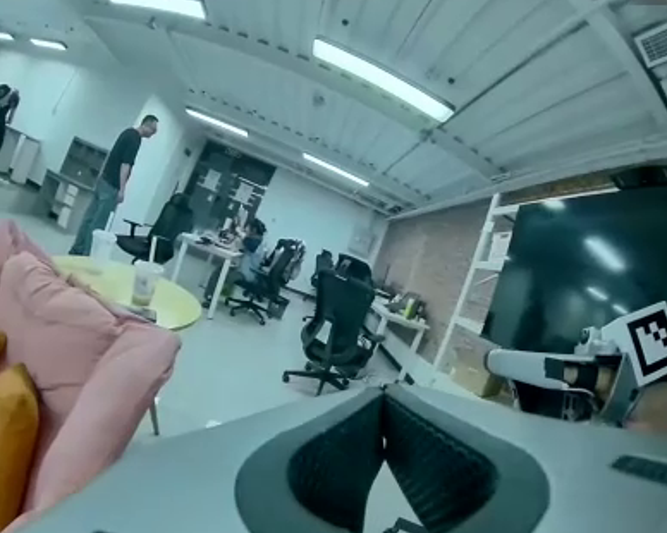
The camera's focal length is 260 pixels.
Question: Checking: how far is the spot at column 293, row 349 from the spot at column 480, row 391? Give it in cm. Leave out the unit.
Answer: 201.0

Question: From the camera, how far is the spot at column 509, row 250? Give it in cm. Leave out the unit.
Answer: 106.6

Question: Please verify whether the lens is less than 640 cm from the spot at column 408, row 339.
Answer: Yes

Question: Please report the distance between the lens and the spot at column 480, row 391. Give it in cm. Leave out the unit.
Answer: 129.1

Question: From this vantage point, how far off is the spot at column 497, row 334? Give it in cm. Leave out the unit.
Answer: 96.8

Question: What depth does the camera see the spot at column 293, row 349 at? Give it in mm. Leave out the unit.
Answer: 2808

